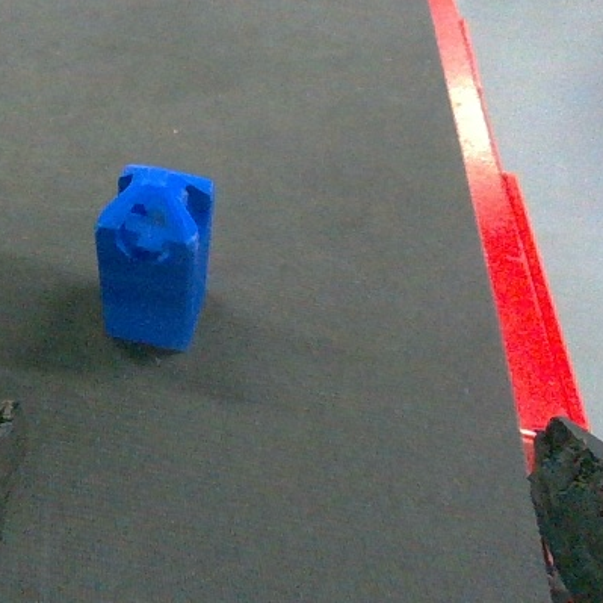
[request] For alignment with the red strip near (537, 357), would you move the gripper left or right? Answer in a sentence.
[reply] Pretty sure it's right.
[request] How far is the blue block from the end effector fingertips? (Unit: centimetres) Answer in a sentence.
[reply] I estimate 17 centimetres.
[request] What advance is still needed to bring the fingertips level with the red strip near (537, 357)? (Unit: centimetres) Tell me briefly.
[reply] Close to 19 centimetres.
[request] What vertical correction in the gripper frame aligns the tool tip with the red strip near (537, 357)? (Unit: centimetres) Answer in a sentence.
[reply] Shift 15 centimetres down.
